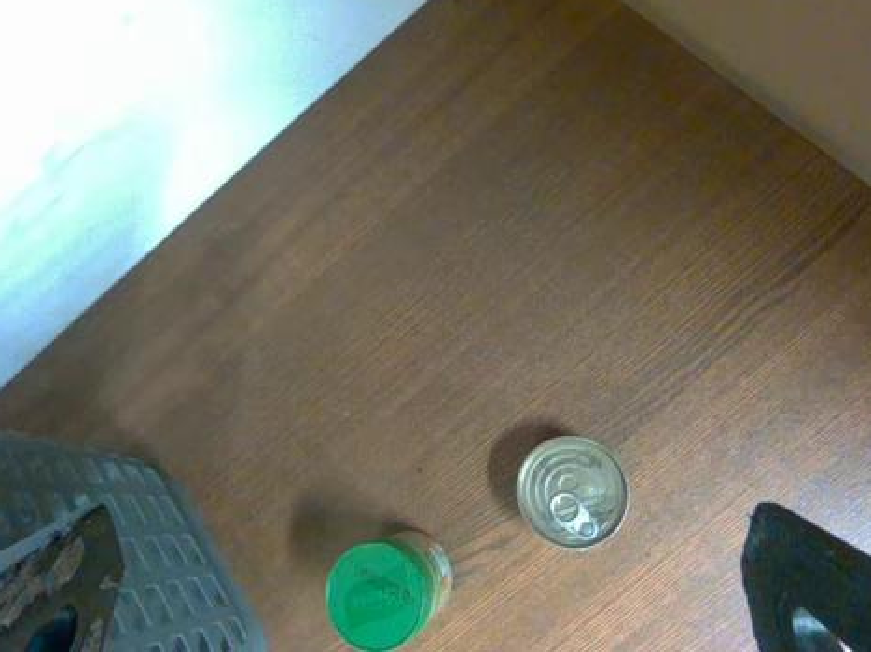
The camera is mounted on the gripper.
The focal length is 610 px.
Query: Which way would a fan aimed from the small round metal can near (573, 485) at the green-lidded jar near (390, 584) push the air, left or right as seen by the camera?
Result: left
Query: If the small round metal can near (573, 485) and the green-lidded jar near (390, 584) were both pushed leftward across the camera's view, which of the small round metal can near (573, 485) or the green-lidded jar near (390, 584) would be in the lead?
Result: the green-lidded jar
